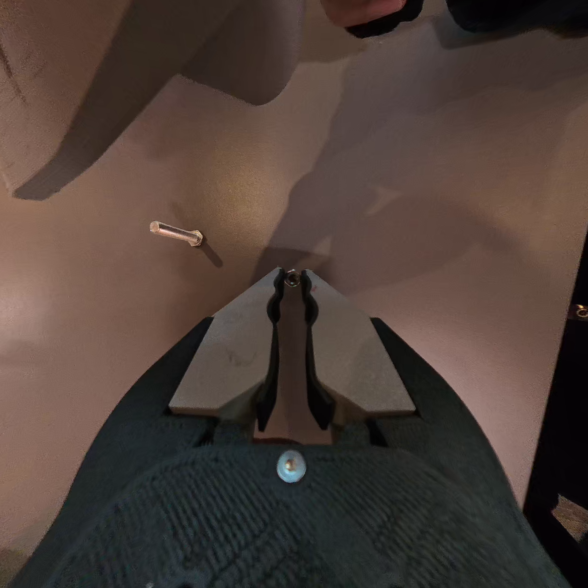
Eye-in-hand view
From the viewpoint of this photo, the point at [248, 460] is 5.1 centimetres away.
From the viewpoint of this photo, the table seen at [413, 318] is 15.0 centimetres away.
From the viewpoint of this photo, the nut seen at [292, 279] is 15.7 centimetres away.
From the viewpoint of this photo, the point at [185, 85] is 15.8 centimetres away.
